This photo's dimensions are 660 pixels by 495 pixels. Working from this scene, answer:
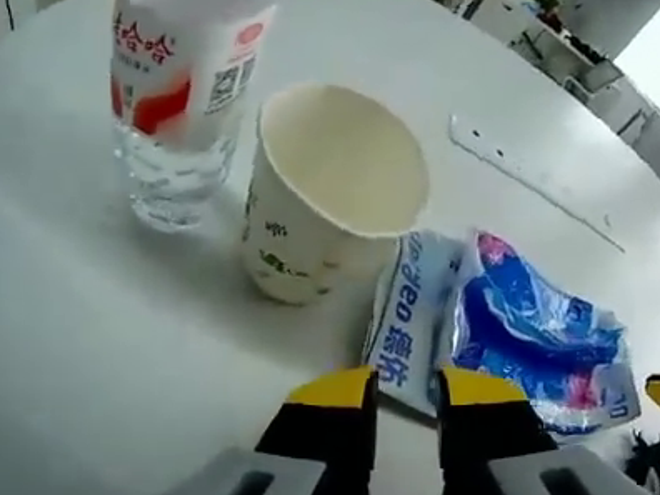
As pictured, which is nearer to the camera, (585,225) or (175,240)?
(175,240)

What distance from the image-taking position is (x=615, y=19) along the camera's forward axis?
273.0 centimetres

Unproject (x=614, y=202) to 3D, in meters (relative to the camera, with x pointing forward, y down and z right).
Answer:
(0.410, -0.062, 0.435)

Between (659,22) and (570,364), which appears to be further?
(659,22)

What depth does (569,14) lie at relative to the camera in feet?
12.38

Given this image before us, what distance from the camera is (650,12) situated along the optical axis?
212.2 centimetres

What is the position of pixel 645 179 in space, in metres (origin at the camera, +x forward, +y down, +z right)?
(0.613, -0.161, 0.793)

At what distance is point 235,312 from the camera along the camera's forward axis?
0.16 metres

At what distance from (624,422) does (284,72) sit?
0.39 metres

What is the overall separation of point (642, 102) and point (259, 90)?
3.72 metres

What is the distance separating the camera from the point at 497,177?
30.4 centimetres

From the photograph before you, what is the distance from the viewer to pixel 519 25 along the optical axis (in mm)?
2216

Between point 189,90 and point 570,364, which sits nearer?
point 189,90

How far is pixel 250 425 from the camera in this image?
0.444 ft

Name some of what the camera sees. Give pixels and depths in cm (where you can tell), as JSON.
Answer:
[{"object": "white round table", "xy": [64, 319]}, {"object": "long white power strip", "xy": [530, 177], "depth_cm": 33.4}, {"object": "clear water bottle", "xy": [189, 35]}, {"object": "empty paper cup", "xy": [322, 194], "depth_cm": 17.1}]

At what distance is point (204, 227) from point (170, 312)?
0.05 metres

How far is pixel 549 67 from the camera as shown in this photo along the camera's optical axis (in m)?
2.58

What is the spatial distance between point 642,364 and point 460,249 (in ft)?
0.81
